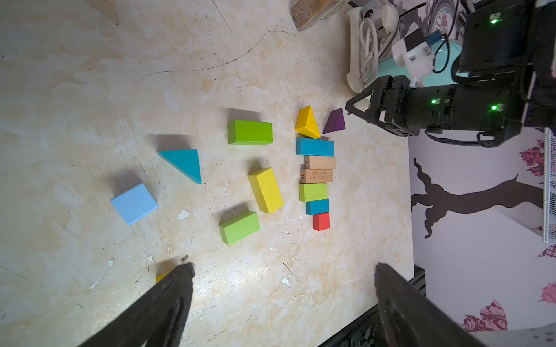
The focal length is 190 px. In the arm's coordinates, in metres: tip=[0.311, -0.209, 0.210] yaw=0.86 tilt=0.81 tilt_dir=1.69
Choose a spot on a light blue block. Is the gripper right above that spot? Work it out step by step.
Light blue block: pixel (307, 146)
Spot straight below the gripper: (193, 220)
Gap right in the image ≈ 0.191 m
Gap up in the image ≈ 0.111 m
Image right, in the arm's axes = (cos(yaw), sin(yaw)) = (cos(0.86), sin(0.86)) = (0.652, 0.758)
Image up, in the arm's axes = (-sin(yaw), cos(yaw)) = (-0.758, 0.652)
Move = gap right · image right + gap up · image up = 0.191 · (0.652, 0.758) + 0.111 · (-0.758, 0.652) = (0.040, 0.217) m
Target = tip + move = (0.311, -0.209) + (0.040, 0.217) = (0.351, 0.008) m
Distance to move = √(0.040² + 0.217²) = 0.221 m
Lined up (within 0.02 m)? 0.221 ≥ 0.02, so no
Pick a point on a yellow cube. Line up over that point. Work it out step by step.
Yellow cube: pixel (263, 182)
Spot straight below the gripper: (193, 220)
Gap right in the image ≈ 0.089 m
Gap up in the image ≈ 0.047 m
Image right, in the arm's axes = (cos(yaw), sin(yaw)) = (cos(0.86), sin(0.86)) = (0.652, 0.758)
Image up, in the arm's axes = (-sin(yaw), cos(yaw)) = (-0.758, 0.652)
Move = gap right · image right + gap up · image up = 0.089 · (0.652, 0.758) + 0.047 · (-0.758, 0.652) = (0.022, 0.098) m
Target = tip + move = (0.311, -0.209) + (0.022, 0.098) = (0.333, -0.111) m
Distance to move = √(0.022² + 0.098²) = 0.100 m
Lined up to begin with (within 0.02 m)? 0.100 ≥ 0.02, so no
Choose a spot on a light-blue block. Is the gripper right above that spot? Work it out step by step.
Light-blue block: pixel (134, 203)
Spot straight below the gripper: (193, 220)
Gap right in the image ≈ -0.063 m
Gap up in the image ≈ 0.026 m
Image right, in the arm's axes = (cos(yaw), sin(yaw)) = (cos(0.86), sin(0.86)) = (0.652, 0.758)
Image up, in the arm's axes = (-sin(yaw), cos(yaw)) = (-0.758, 0.652)
Move = gap right · image right + gap up · image up = -0.063 · (0.652, 0.758) + 0.026 · (-0.758, 0.652) = (-0.061, -0.031) m
Target = tip + move = (0.311, -0.209) + (-0.061, -0.031) = (0.250, -0.240) m
Distance to move = √((-0.061)² + (-0.031)²) = 0.068 m
Lined up (within 0.02 m)? 0.068 ≥ 0.02, so no
